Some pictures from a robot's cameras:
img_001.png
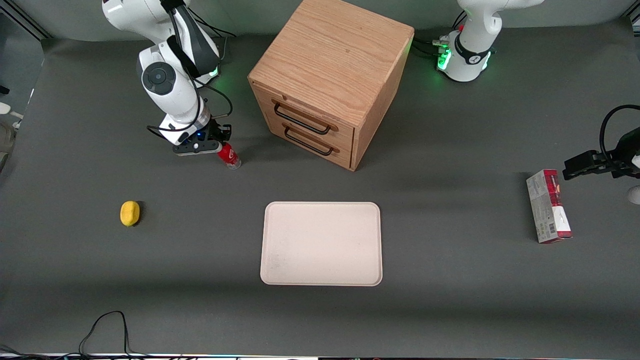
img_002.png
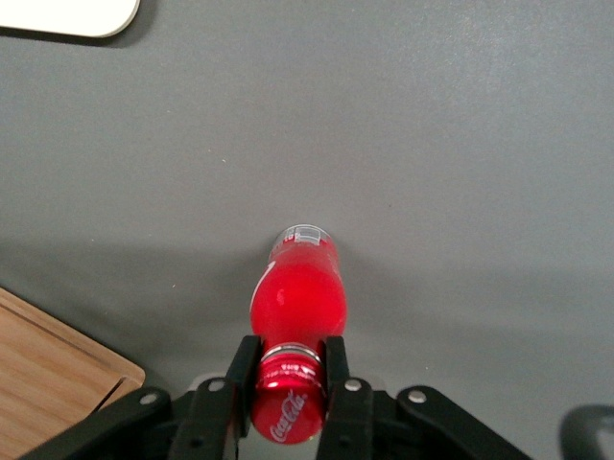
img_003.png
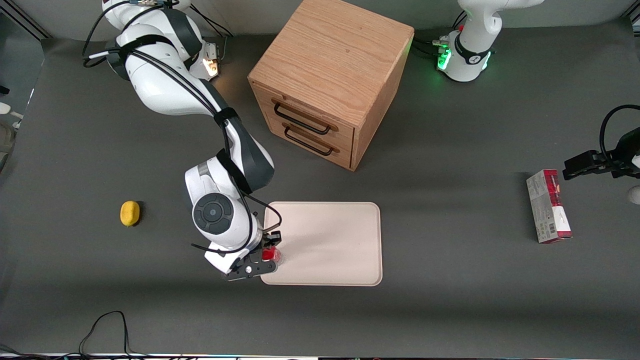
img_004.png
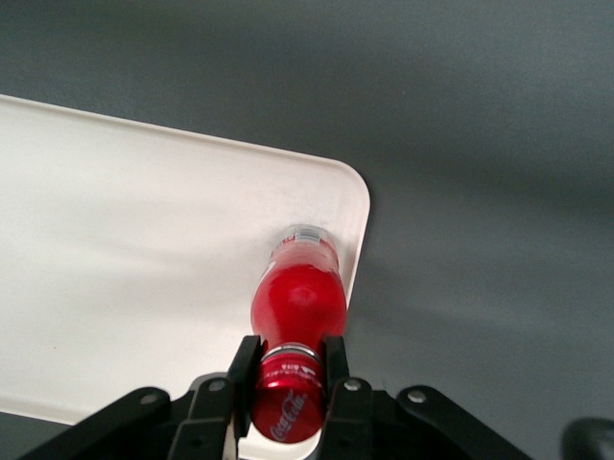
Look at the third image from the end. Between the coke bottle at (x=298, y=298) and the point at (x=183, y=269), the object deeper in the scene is the point at (x=183, y=269).
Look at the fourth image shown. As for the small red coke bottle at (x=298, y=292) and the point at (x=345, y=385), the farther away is the small red coke bottle at (x=298, y=292).
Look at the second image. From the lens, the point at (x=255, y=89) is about 27.5 cm away.
